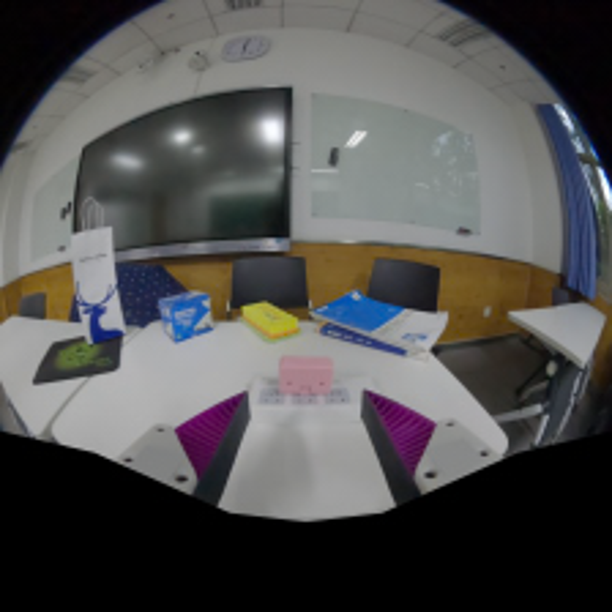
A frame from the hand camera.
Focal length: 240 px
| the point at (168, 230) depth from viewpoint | 1323 millimetres. |
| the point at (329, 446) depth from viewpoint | 252 millimetres. |
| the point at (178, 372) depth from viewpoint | 382 millimetres. |
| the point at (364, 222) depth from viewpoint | 1541 millimetres. |
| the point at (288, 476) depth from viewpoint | 207 millimetres. |
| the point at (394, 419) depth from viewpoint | 115 millimetres. |
